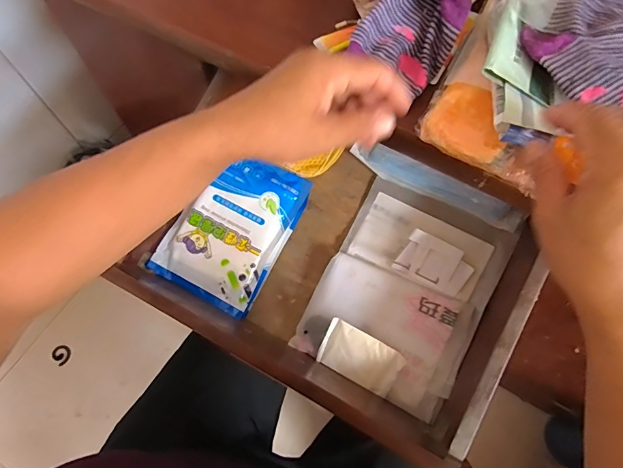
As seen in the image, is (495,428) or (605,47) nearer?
(605,47)

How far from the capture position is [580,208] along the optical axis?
0.220 meters

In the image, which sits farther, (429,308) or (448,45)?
(429,308)

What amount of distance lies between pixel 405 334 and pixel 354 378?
75 mm

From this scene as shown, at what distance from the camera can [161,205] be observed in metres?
0.281

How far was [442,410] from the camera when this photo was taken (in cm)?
43.5

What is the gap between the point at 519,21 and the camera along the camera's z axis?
12.60 inches

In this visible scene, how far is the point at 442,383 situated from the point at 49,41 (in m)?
0.925

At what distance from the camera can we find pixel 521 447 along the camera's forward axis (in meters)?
0.737

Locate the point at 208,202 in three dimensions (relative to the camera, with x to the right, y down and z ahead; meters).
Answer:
(-0.122, -0.038, 0.485)

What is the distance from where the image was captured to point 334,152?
0.510m

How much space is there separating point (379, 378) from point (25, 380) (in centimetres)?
83.1

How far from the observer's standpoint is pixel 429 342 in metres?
0.453

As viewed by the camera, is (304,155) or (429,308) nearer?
(304,155)

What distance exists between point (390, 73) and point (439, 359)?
0.317 metres

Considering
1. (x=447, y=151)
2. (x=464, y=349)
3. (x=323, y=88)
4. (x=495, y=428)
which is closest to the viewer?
(x=323, y=88)

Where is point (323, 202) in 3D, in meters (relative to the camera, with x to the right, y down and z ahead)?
(0.015, -0.039, 0.509)

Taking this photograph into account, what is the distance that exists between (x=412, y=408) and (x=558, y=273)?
0.272m

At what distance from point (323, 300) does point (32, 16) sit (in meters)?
0.756

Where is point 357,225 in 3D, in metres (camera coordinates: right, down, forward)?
(0.056, -0.010, 0.499)

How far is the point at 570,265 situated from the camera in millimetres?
226

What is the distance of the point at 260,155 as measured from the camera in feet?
0.869

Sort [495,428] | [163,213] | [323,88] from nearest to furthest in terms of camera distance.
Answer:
[323,88], [163,213], [495,428]
